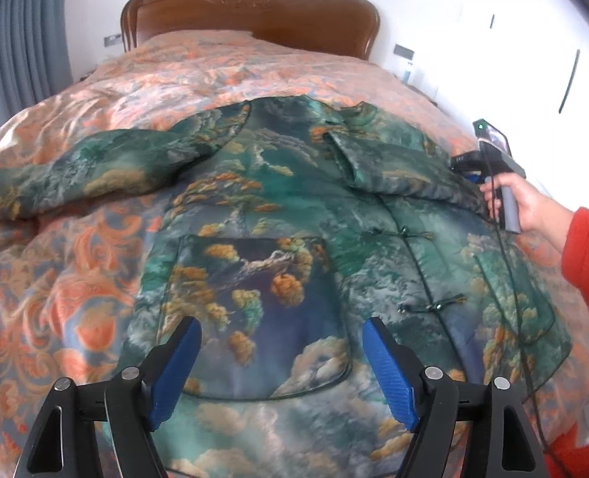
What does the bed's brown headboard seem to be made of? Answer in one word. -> Wood
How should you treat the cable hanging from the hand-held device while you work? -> Avoid snagging or pulling it
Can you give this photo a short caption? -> Patterned jacket spread on a bed
Need the closer of the spot at (398, 372) and the spot at (231, 198) to the camera. -> spot at (398, 372)
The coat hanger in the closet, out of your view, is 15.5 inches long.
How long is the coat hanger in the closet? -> 15.5 inches
